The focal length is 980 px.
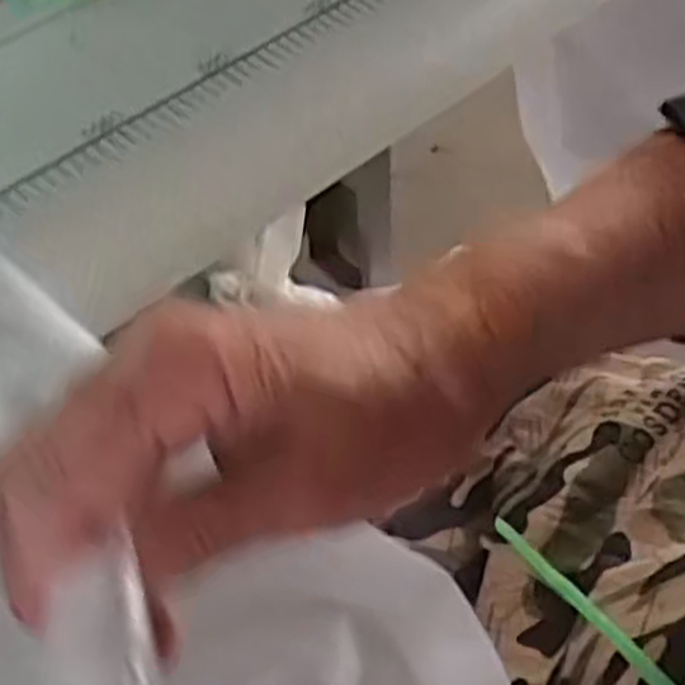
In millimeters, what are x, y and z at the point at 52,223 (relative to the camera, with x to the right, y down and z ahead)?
(-91, -37, 317)

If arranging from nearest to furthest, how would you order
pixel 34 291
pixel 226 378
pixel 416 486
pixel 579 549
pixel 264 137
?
pixel 226 378, pixel 416 486, pixel 34 291, pixel 264 137, pixel 579 549

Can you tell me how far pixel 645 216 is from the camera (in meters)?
0.28

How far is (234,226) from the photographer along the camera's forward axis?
347mm

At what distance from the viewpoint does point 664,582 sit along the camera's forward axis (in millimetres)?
333

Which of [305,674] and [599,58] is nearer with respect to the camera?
[305,674]

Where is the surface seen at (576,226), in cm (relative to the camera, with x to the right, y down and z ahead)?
(6.6, -3.3, 27.3)

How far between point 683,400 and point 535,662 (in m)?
0.15

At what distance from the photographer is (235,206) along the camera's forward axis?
1.145ft

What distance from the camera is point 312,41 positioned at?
36.4 cm

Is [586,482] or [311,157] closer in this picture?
[311,157]

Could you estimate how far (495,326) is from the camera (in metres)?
0.24

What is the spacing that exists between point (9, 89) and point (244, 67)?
0.267ft

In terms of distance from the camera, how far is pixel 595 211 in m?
0.28

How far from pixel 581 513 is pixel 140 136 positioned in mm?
237

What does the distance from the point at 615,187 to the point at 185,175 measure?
146 mm

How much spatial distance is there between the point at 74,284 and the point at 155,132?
0.204 feet

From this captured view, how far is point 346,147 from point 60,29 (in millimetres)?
111

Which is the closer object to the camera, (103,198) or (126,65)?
(103,198)

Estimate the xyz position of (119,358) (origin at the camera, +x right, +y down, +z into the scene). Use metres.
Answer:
(-0.048, 0.004, 0.214)

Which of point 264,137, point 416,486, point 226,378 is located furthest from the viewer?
point 264,137

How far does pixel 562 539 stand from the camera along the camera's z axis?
41.3cm

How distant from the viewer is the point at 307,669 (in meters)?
0.32
